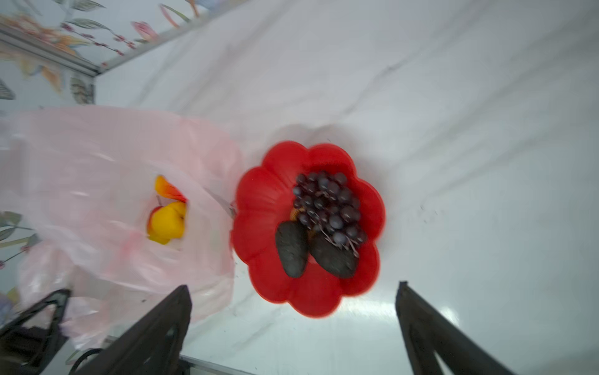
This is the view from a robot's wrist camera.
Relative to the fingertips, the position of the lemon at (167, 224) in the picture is higher.
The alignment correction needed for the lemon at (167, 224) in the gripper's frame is 0.251 m to the left and 0.169 m down.
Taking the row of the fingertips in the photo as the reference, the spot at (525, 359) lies below it.
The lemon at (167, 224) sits 0.413 m from the camera.
